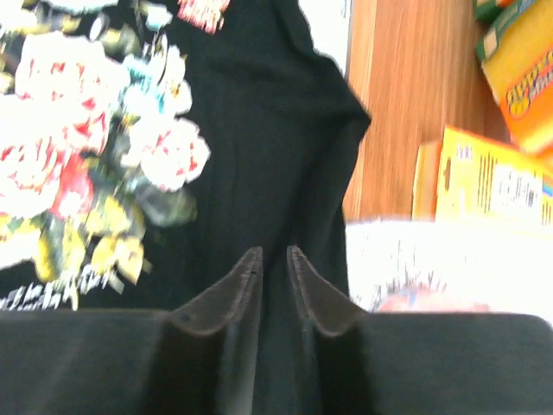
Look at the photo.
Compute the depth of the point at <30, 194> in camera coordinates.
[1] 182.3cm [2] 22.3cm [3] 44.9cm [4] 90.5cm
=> [2]
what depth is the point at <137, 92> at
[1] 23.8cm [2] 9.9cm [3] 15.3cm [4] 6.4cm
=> [1]
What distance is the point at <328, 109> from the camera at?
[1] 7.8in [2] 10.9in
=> [2]
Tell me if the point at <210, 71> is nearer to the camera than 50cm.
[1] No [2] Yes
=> [2]
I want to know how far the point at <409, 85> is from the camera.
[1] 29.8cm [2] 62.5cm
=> [1]
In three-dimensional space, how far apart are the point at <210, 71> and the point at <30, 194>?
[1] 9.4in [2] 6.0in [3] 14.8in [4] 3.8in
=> [2]
